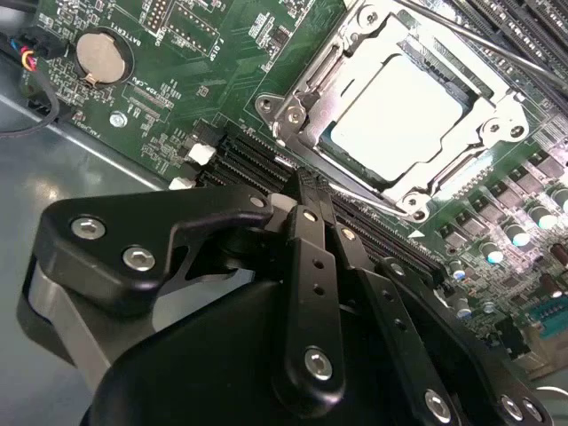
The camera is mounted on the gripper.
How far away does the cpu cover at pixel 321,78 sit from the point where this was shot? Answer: 14.0 cm
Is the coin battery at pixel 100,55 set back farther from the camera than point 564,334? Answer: No
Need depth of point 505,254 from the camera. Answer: 18.7 cm
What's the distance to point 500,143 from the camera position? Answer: 15.4 cm
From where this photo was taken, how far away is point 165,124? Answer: 16.3 cm
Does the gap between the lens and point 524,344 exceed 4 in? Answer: Yes
